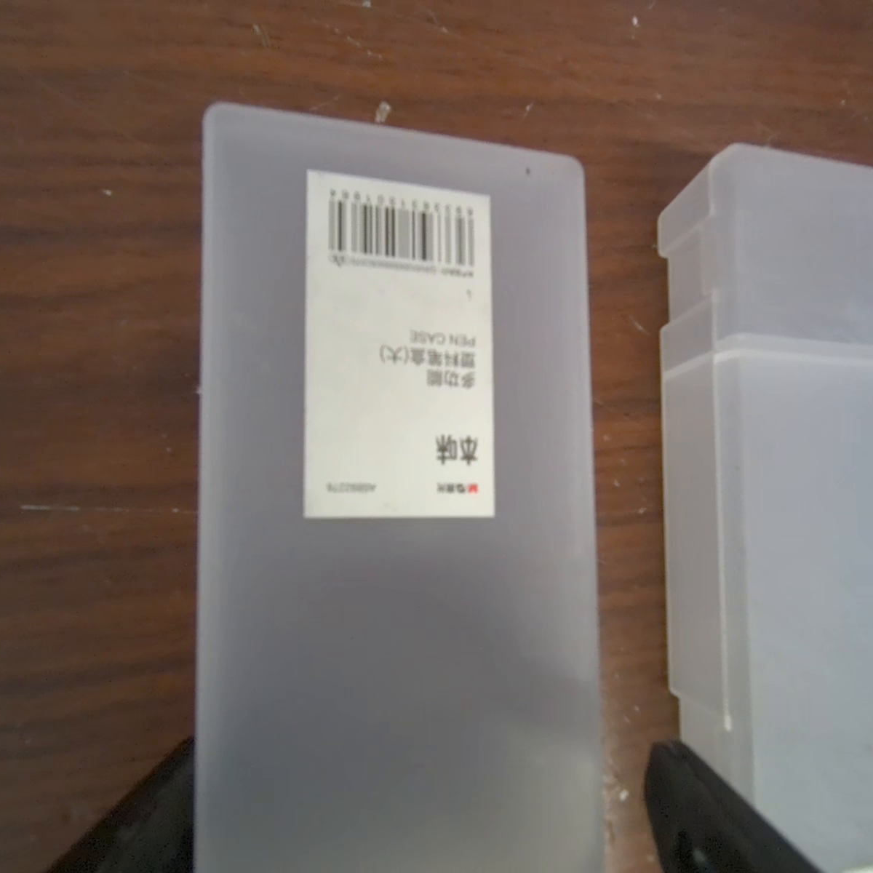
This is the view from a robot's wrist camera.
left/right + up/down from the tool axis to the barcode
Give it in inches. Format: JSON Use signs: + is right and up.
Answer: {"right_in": -0.3, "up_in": 3.3}
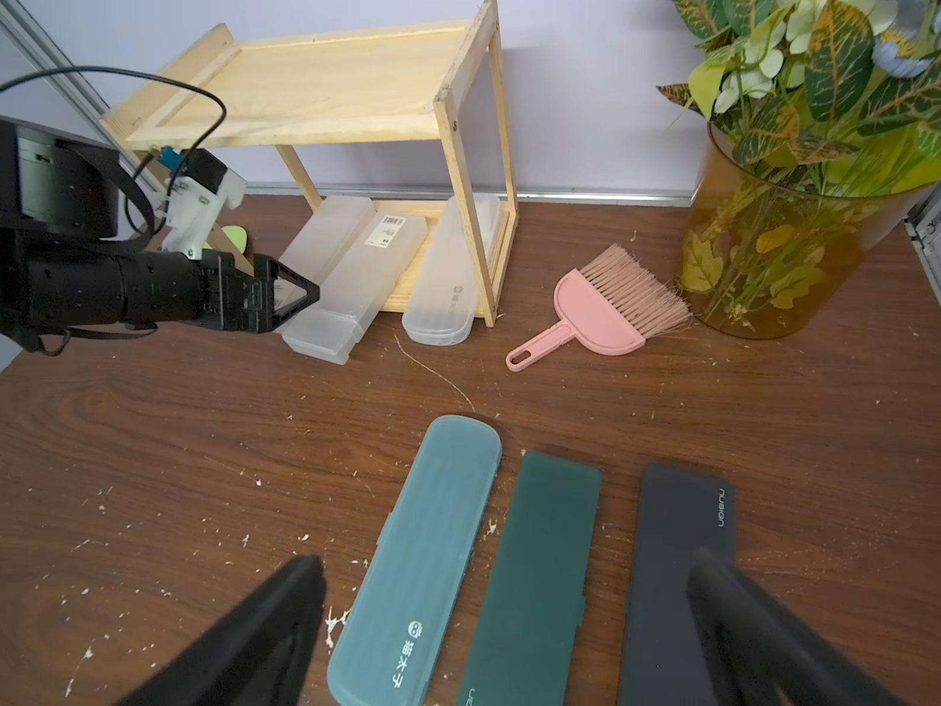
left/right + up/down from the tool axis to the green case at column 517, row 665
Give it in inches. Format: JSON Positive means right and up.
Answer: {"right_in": 0.7, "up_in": -8.5}
